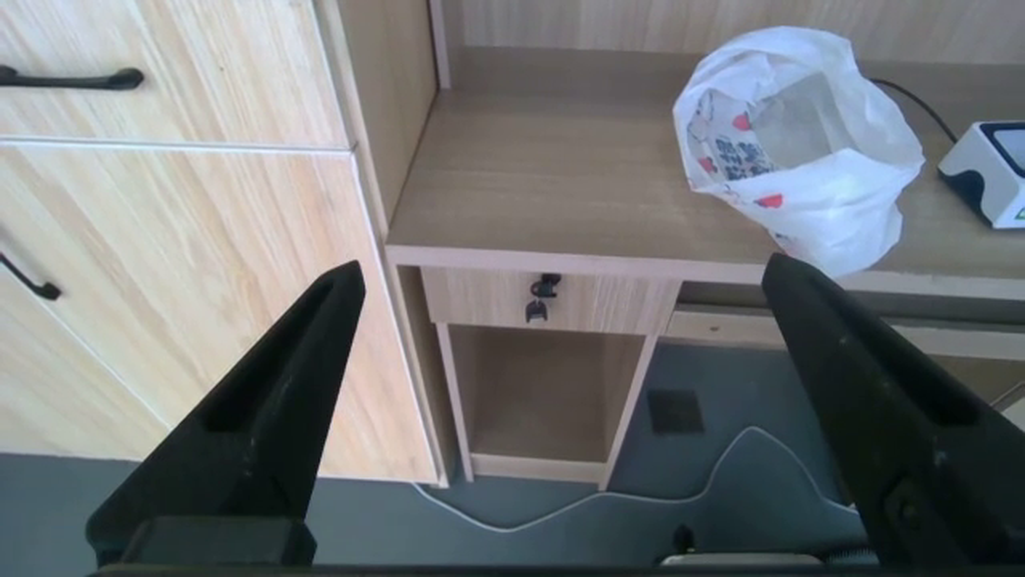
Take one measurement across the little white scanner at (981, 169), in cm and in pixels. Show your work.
Real span: about 9.8 cm
Edge pixels: (981, 122), (981, 215)
Span in pixels = 215 - 122 = 93 px
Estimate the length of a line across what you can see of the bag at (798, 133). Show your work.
Real span: about 25.7 cm
Edge pixels: (697, 65), (895, 199)
Span in pixels = sqrt((895 - 697)^2 + (199 - 65)^2) = 239 px
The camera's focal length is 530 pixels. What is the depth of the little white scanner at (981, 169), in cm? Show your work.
Depth = focal length * real span / span in pixels = 530 * 9.8 / 93 = 55.8 cm
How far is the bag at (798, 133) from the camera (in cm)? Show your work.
Depth = focal length * real span / span in pixels = 530 * 25.7 / 239 = 57.0 cm
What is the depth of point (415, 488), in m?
1.01
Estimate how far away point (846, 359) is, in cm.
9.7
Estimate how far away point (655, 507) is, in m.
0.98
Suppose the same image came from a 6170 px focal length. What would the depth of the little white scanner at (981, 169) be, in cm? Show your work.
Depth = focal length * real span / span in pixels = 6170 * 9.8 / 93 = 650.2 cm
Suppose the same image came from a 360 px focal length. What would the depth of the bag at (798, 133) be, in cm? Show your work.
Depth = focal length * real span / span in pixels = 360 * 25.7 / 239 = 38.7 cm
